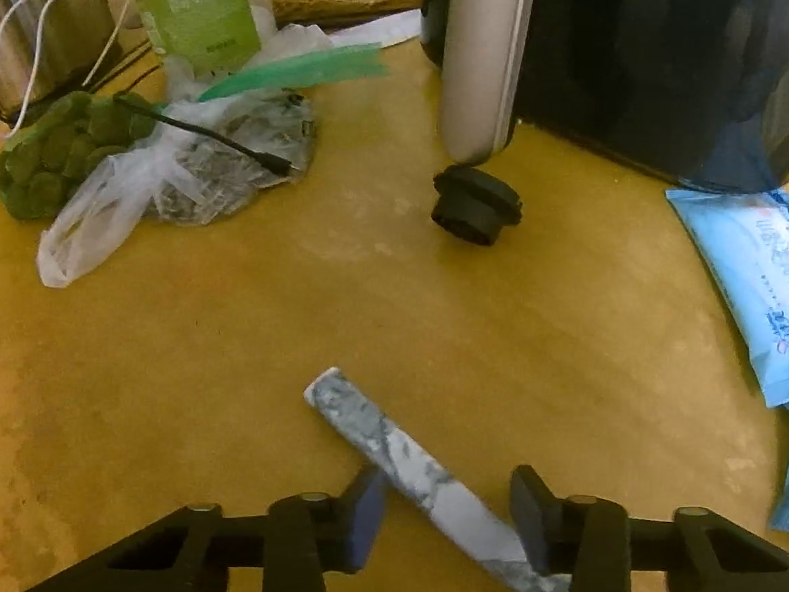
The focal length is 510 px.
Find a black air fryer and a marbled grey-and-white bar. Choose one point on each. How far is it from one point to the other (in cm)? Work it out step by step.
Black air fryer: pixel (686, 36), depth ≈ 16.9 cm
Marbled grey-and-white bar: pixel (453, 507), depth ≈ 15.5 cm
Offset across the image ≈ 21.0 cm
Depth offset = 16.9 − 15.5 = 1.4 cm
Distance = √(offset across the image² + depth offset²) = √(21.0² + 1.4²) = 21.0 cm
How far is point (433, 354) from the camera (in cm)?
19.3
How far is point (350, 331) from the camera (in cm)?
19.9
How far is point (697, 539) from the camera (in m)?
0.077
